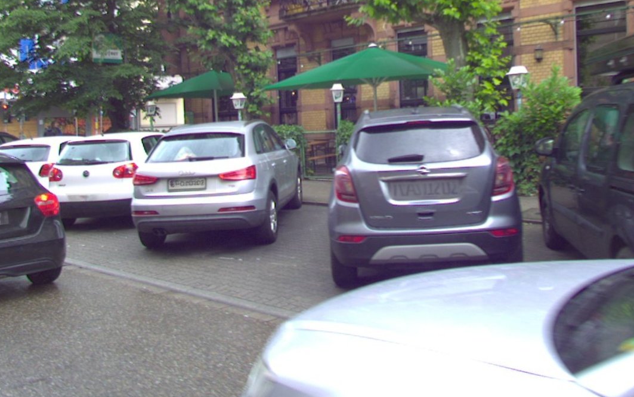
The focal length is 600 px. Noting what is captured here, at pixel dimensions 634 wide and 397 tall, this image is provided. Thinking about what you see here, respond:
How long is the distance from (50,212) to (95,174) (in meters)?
3.22

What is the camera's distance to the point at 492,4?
1116 cm

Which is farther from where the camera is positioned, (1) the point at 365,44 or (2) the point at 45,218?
(1) the point at 365,44

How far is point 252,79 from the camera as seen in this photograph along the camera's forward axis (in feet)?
50.6

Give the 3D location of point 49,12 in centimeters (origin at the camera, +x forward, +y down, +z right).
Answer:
(1660, -520, -770)

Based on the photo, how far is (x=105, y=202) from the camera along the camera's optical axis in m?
9.09

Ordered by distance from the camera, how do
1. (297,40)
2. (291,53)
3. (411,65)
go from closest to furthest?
(411,65)
(297,40)
(291,53)

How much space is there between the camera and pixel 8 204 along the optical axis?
5593 millimetres

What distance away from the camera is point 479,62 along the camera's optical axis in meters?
11.6

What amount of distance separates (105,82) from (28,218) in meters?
12.5

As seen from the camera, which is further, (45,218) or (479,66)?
(479,66)

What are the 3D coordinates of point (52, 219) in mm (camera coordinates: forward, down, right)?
(5956, 203, -2629)

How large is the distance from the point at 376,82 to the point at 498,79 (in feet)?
11.1

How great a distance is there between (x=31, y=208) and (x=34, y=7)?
15503 millimetres

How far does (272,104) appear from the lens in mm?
15944

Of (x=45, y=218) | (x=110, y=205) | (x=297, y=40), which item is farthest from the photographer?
(x=297, y=40)

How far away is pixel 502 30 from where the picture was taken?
1290 centimetres

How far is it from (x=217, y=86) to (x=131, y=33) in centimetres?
472

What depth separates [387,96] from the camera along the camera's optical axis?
16362 mm

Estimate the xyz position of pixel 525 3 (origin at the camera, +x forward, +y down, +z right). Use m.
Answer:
(13.54, -4.40, 4.88)

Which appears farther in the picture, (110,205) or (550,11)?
(550,11)

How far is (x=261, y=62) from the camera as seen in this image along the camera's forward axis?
51.7ft

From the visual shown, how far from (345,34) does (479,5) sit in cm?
657
